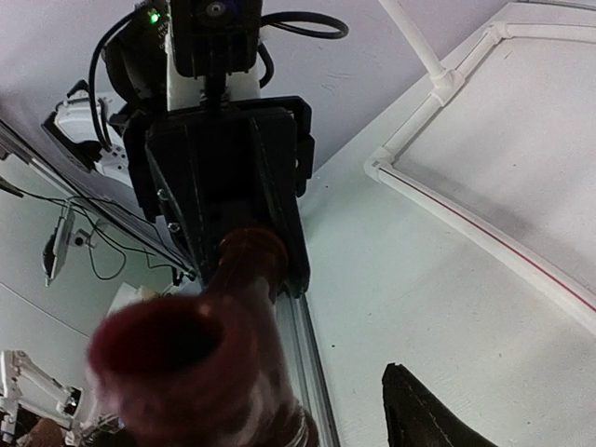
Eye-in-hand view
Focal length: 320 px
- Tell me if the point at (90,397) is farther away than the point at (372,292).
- Yes.
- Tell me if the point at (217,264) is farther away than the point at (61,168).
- No.
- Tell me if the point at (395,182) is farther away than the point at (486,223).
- Yes.
